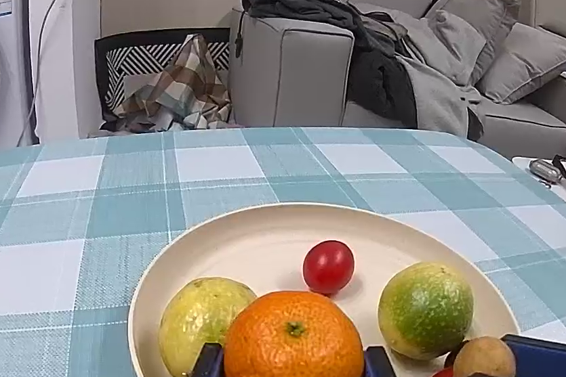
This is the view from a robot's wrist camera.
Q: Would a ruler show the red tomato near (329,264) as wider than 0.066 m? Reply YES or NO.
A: NO.
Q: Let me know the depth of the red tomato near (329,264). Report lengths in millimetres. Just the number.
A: 225
